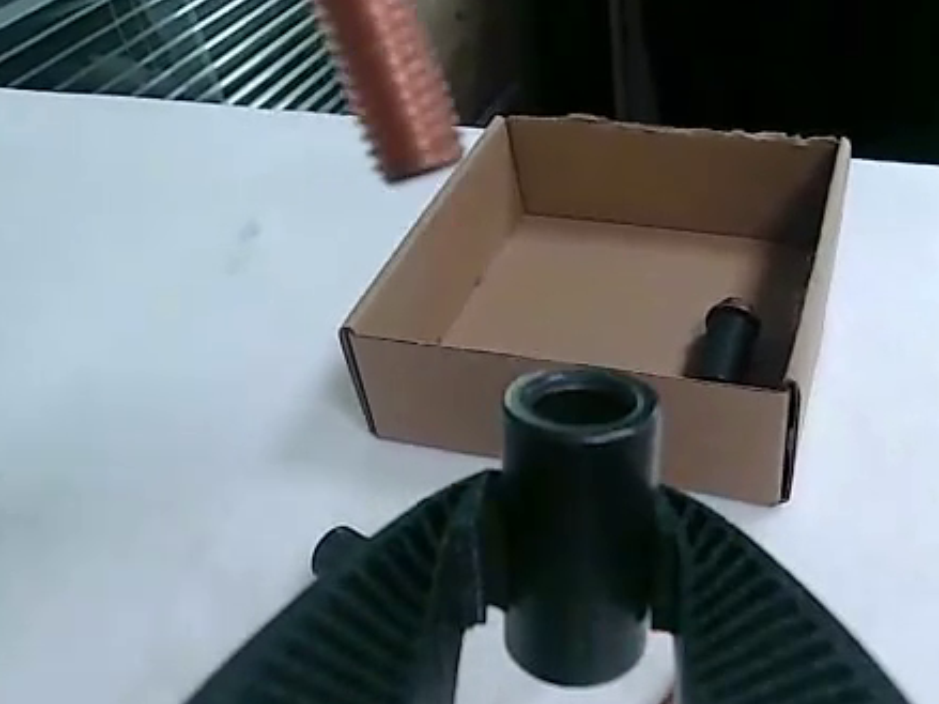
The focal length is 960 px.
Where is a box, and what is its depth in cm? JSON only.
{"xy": [610, 292], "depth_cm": 40.5}
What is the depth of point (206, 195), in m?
0.496
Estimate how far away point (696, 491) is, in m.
0.322
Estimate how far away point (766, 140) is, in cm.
39.6
